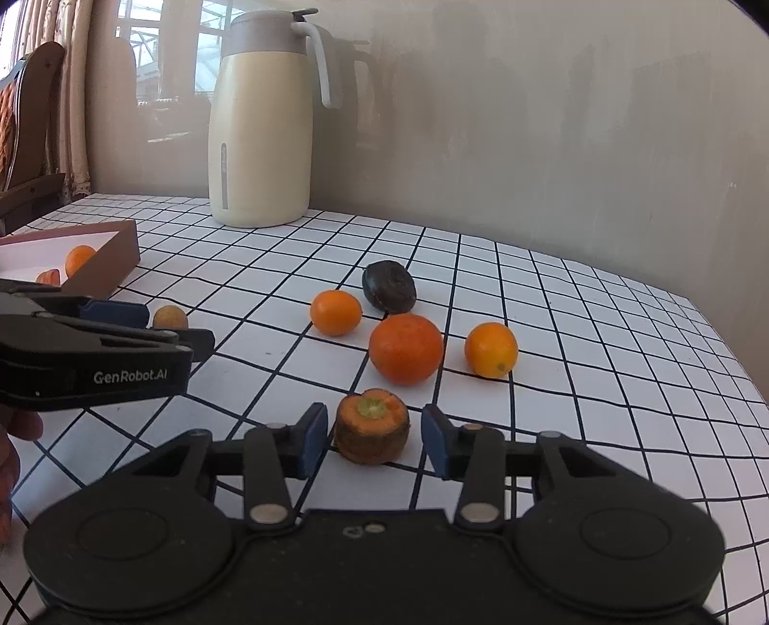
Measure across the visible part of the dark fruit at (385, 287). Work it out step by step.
Actual size ≈ 3.9 cm
Edge pixels: (362, 287), (415, 287)
Apparent size = 415 - 362 = 53 px
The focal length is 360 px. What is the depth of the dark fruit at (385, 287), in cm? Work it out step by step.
Depth = focal length × actual size / apparent size = 360 × 3.9 / 53 = 26.5 cm
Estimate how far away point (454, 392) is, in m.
0.21
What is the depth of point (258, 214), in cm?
39.2
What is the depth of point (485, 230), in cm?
46.5
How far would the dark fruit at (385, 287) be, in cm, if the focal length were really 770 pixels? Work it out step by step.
Depth = focal length × actual size / apparent size = 770 × 3.9 / 53 = 56.7 cm
